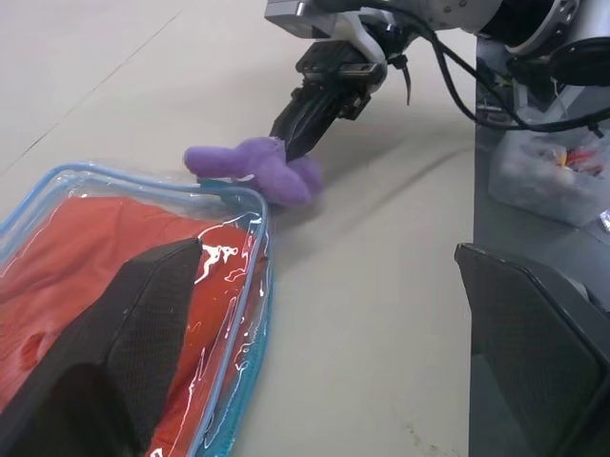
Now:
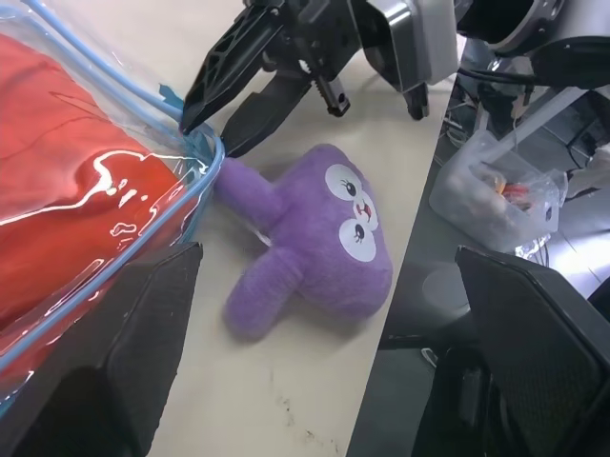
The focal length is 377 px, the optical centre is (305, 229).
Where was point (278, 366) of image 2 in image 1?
[392, 395]
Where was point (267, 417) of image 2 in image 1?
[395, 439]
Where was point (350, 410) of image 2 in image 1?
[462, 421]
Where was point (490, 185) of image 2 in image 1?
[549, 159]
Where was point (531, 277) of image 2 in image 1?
on the gripper
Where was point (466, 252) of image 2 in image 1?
on the gripper
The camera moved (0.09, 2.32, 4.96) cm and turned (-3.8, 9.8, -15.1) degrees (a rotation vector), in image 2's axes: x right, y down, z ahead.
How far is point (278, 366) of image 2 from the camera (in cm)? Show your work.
Match in image 1: (392, 395)
Lens distortion: small
Corrected for the turn = (392, 395) rotated by (3.8, -9.8, 15.1) degrees = (285, 372)
Parallax in x = 285 − 278 = 7 px, too small to triangulate
Depth by eye ≈ 18.7 cm
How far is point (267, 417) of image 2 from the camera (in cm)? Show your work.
Match in image 1: (395, 439)
Lens distortion: small
Corrected for the turn = (395, 439) rotated by (3.8, -9.8, 15.1) degrees = (276, 412)
Parallax in x = 276 − 267 = 9 px, too small to triangulate
Depth by eye ≈ 17.4 cm
